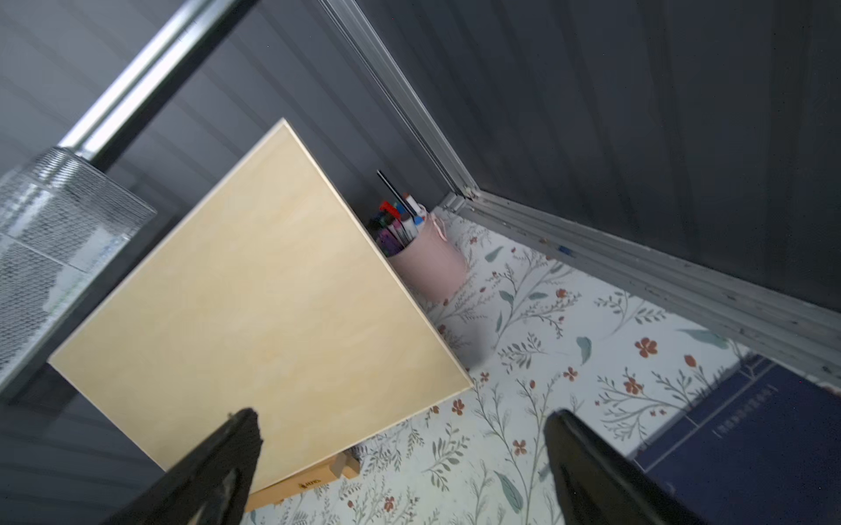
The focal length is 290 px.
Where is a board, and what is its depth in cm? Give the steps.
Pixel: (267, 314)
Edge pixels: (166, 238), (325, 458)
Size in pixels = sqrt((325 - 166)**2 + (458 - 238)**2) = 271 px
Physical size ~ 29.2 cm
Distance from the camera = focal length * physical size / size in pixels = 290 * 29.2 / 271 = 31.2 cm
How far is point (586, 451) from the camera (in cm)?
6.9
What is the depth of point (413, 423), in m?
0.38
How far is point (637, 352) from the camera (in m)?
0.27
